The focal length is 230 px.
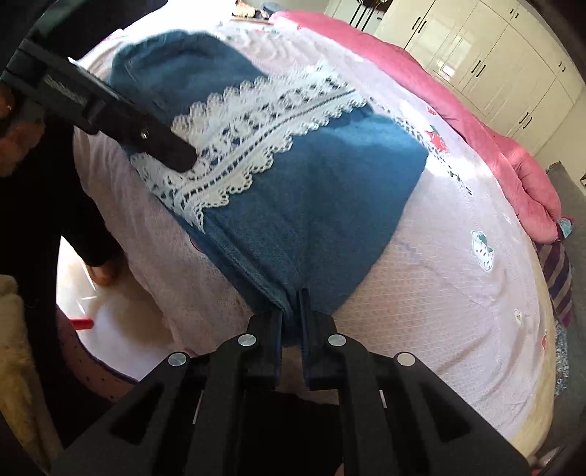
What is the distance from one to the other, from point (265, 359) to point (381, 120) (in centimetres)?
22.6

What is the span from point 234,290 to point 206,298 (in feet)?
0.076

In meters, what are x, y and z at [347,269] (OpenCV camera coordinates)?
(0.031, 0.016, 0.122)

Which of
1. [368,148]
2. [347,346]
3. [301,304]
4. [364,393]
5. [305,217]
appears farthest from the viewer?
[368,148]

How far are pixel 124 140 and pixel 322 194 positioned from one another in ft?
0.383

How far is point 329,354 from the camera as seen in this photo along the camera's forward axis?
69mm

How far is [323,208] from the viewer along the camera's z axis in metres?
0.127

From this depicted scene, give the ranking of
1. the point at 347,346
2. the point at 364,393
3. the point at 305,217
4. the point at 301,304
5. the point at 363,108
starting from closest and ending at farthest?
the point at 364,393 < the point at 347,346 < the point at 301,304 < the point at 305,217 < the point at 363,108

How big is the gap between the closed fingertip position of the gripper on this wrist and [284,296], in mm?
31

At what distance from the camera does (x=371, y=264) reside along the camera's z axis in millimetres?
130

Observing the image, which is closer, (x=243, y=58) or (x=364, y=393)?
(x=364, y=393)

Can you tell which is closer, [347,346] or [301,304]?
[347,346]

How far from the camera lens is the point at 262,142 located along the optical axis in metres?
0.133

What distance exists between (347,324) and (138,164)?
0.170m

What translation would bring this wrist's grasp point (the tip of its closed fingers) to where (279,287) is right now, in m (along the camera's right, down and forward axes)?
(-0.006, -0.015, -0.027)

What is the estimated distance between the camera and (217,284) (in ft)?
0.415

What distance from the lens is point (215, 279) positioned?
0.417 ft

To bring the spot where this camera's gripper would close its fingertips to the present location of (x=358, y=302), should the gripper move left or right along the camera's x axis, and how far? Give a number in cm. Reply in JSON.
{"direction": "right", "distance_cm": 4.0}

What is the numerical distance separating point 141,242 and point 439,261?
0.236 m

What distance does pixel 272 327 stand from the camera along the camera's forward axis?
3.32 inches

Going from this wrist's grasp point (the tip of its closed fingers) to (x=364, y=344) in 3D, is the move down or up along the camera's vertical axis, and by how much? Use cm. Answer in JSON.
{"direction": "down", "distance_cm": 2.6}

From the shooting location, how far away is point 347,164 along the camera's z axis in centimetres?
14.8

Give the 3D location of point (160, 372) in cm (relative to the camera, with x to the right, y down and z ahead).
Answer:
(-4.2, 4.2, 5.5)

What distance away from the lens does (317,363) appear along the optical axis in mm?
65

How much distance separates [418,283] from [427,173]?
181mm

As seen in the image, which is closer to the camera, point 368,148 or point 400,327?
point 400,327

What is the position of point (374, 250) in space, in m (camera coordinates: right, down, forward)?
(0.051, 0.006, 0.132)
